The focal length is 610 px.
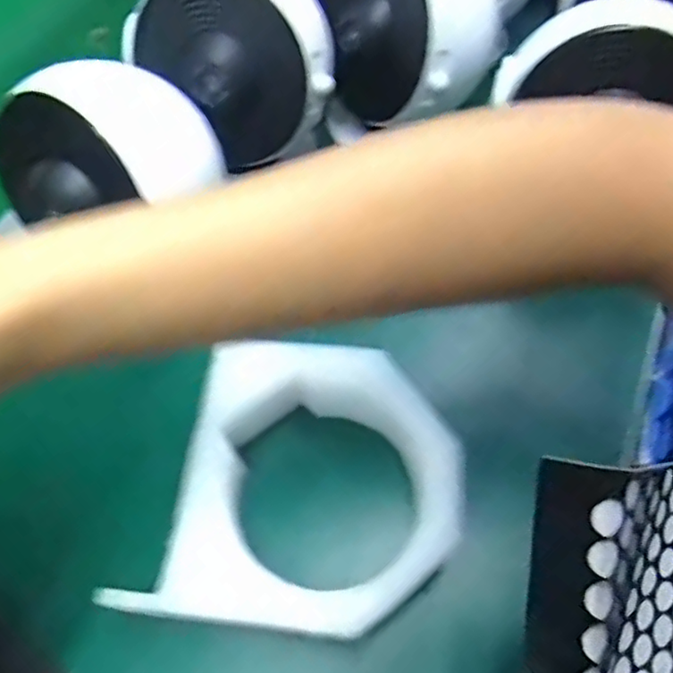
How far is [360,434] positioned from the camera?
31.6cm

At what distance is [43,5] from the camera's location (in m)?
0.627

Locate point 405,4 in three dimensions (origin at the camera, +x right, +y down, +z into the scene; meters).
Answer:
(0.036, -0.173, 0.317)

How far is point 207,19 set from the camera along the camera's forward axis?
0.304 meters

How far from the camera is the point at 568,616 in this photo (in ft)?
0.507

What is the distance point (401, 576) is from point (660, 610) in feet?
0.299

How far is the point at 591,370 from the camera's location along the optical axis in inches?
13.82

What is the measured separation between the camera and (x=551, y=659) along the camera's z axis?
154 millimetres

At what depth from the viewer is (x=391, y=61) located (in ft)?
1.134

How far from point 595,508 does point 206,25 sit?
283mm

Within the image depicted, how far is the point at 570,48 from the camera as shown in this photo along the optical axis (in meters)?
0.277

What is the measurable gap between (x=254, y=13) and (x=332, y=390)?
0.190m

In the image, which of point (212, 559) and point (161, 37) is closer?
point (212, 559)

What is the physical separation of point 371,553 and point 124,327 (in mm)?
212

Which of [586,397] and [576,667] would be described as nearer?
[576,667]

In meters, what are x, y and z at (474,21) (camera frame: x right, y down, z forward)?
(0.079, -0.181, 0.350)

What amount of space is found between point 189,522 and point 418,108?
0.810 ft

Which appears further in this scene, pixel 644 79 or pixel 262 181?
pixel 644 79

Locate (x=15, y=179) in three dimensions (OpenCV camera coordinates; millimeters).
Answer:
(-152, -75, 289)

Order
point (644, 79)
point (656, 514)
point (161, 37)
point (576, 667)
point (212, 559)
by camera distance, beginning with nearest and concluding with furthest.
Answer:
point (576, 667) → point (656, 514) → point (212, 559) → point (644, 79) → point (161, 37)

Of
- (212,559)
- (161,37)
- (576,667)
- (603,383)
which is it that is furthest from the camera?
(603,383)

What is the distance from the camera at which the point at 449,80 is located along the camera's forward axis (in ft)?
1.055

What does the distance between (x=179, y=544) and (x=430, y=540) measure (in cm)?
10.3
